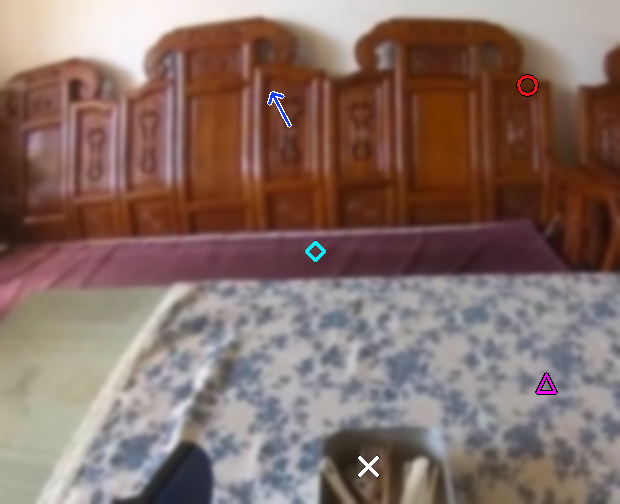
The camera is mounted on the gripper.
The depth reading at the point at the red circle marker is 1.45m.
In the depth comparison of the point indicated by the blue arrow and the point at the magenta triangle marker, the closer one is the point at the magenta triangle marker.
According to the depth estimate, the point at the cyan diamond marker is 1.43m from the camera.
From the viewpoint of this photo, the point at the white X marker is 0.50m away.
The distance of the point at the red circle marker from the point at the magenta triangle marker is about 1.15m.
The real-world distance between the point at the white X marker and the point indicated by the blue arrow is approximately 1.31m.
